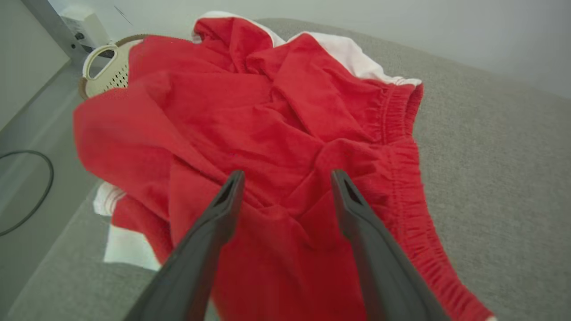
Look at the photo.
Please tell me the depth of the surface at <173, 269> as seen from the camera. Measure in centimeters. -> roughly 6.0 centimetres
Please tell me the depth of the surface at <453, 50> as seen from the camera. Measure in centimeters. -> roughly 33.3 centimetres
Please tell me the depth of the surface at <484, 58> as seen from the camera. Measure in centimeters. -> roughly 33.0 centimetres
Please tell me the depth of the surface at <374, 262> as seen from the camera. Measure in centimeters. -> roughly 6.4 centimetres
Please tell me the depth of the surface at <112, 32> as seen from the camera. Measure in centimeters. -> roughly 45.9 centimetres
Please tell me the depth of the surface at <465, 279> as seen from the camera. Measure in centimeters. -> roughly 10.4 centimetres
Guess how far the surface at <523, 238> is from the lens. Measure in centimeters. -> roughly 11.5 centimetres
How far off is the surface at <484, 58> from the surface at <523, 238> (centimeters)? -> roughly 36.0 centimetres
